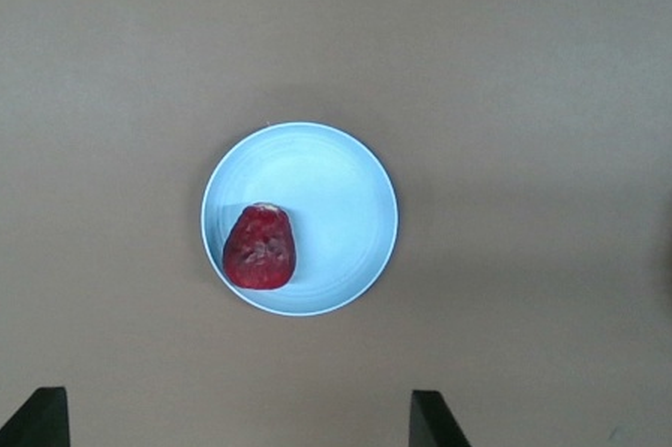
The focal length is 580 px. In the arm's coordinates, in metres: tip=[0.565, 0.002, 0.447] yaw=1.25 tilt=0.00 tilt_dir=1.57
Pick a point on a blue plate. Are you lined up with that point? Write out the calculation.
Blue plate: pixel (312, 169)
Going straight down, the gripper lands at: (263, 236)
Gap right in the image ≈ 0.051 m
Gap up in the image ≈ 0.060 m
Image right, in the arm's axes = (cos(yaw), sin(yaw)) = (cos(1.25), sin(1.25)) = (0.315, 0.949)
Image up, in the arm's axes = (-sin(yaw), cos(yaw)) = (-0.949, 0.315)
Move = gap right × image right + gap up × image up = 0.051 × (0.315, 0.949) + 0.060 × (-0.949, 0.315) = (-0.041, 0.067) m
Goal = tip + move = (0.565, 0.002) + (-0.041, 0.067) = (0.524, 0.069) m
Length of the move = √((-0.041)² + 0.067²) = 0.079 m
Lined up (within 0.02 m)? 0.079 ≥ 0.02, so no
